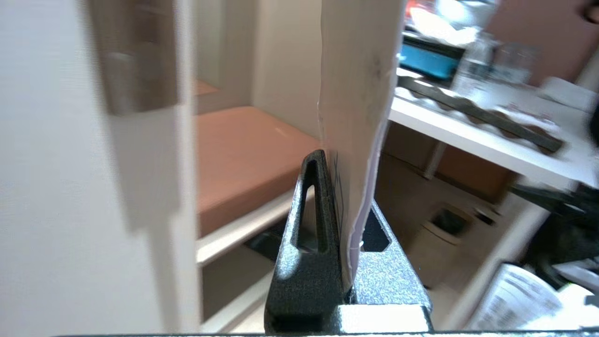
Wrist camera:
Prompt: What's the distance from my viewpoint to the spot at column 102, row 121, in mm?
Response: 300 millimetres from the camera.

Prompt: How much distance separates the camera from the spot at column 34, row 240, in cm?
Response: 29.9 centimetres.

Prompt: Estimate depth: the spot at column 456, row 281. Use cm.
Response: The depth is 130.5 centimetres.

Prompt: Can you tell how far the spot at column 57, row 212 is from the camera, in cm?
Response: Looks like 30.4 centimetres.

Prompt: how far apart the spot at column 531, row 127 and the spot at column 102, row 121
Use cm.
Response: Estimated: 93.3 centimetres.

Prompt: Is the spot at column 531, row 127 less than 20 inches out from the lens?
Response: No

